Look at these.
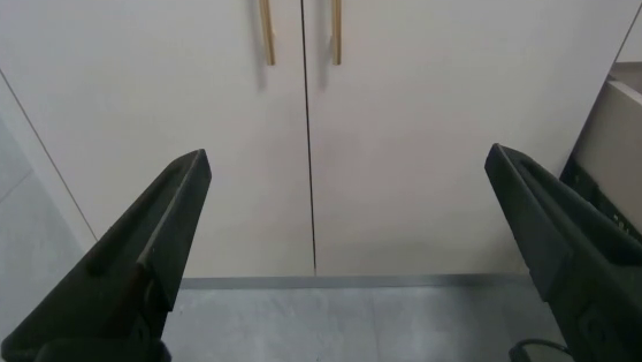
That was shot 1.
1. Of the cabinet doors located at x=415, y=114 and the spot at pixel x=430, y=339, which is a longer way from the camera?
the spot at pixel x=430, y=339
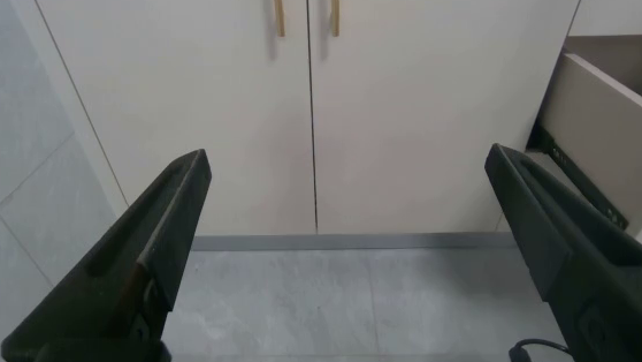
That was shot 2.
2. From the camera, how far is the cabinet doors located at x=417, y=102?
~26.4 inches
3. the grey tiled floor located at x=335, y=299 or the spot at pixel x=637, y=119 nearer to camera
the spot at pixel x=637, y=119
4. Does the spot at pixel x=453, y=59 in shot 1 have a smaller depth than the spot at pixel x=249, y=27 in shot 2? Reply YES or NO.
YES
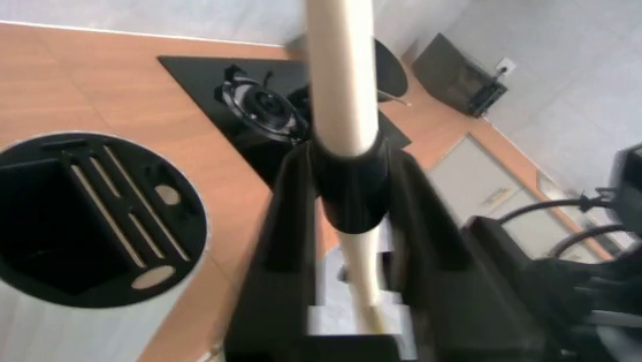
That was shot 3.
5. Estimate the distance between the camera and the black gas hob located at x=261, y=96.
~28.5 inches
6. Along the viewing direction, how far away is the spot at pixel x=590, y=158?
~60.1 inches
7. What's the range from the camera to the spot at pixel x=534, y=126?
~62.9 inches
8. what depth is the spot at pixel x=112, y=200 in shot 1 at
~24.7 inches
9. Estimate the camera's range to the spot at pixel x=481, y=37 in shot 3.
~63.8 inches
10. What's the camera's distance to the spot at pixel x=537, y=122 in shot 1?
~21.8 inches
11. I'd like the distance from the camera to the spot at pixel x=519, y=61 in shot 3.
~61.7 inches
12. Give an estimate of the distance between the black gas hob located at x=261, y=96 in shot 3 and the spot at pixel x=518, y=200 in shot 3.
~43.4 inches
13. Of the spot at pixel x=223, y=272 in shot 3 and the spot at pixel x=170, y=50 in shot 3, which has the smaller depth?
the spot at pixel x=223, y=272 in shot 3
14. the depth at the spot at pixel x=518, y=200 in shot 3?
~54.8 inches
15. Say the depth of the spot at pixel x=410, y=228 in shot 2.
~34.8 inches
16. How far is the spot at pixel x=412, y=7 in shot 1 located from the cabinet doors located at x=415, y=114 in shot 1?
~5.9 inches
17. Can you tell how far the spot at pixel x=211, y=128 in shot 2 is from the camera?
~27.3 inches
